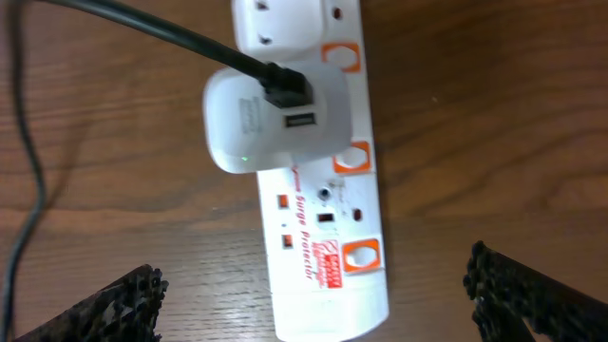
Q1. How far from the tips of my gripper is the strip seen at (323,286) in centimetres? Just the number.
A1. 7.9

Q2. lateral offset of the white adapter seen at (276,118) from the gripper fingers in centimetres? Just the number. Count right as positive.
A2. -1.1

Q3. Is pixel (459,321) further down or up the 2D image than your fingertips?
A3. down

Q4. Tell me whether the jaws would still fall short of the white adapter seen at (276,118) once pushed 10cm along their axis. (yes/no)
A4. no

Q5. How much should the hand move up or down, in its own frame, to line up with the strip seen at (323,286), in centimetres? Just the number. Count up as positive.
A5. -5.6

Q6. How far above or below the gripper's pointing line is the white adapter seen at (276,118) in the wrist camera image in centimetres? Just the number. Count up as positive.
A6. 3.6

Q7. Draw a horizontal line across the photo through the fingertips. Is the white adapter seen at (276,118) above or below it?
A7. above

